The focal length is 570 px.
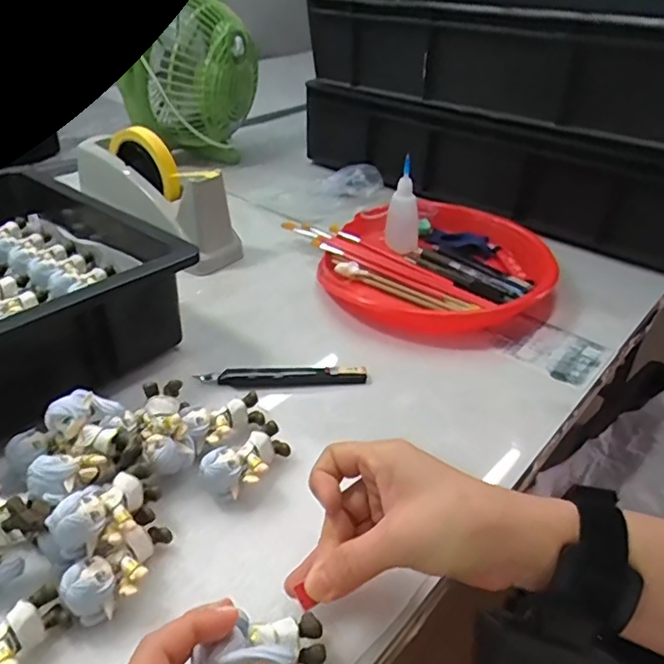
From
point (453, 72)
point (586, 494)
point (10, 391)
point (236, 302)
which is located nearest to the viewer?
point (586, 494)

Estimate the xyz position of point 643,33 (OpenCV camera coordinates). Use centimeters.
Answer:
(28.6, -27.4, 52.0)

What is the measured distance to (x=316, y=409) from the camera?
0.44m

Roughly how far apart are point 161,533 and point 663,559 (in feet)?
0.86

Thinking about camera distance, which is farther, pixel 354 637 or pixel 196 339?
pixel 196 339

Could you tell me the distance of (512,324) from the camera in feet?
1.79

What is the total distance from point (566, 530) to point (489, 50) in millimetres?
653

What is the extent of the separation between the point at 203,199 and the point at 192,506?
34.0cm

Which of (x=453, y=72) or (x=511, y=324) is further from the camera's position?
(x=453, y=72)

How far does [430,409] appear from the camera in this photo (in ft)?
1.49

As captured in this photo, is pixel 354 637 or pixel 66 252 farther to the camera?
pixel 66 252

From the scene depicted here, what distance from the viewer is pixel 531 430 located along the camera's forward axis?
44.1 centimetres

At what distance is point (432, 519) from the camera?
0.831 feet

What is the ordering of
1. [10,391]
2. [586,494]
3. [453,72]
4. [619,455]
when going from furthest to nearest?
[453,72] → [619,455] → [10,391] → [586,494]

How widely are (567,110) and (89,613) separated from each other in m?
0.70

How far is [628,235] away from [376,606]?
1.846ft

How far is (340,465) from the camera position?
306 mm

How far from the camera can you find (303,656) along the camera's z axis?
27.6 centimetres

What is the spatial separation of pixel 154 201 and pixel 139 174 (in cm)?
3.9

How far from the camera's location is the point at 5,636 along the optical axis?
27.4 cm

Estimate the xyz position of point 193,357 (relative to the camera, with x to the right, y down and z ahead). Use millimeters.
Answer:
(-119, 22, 489)

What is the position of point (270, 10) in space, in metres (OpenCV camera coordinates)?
(-0.116, -0.611, 1.074)

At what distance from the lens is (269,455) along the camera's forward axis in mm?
382
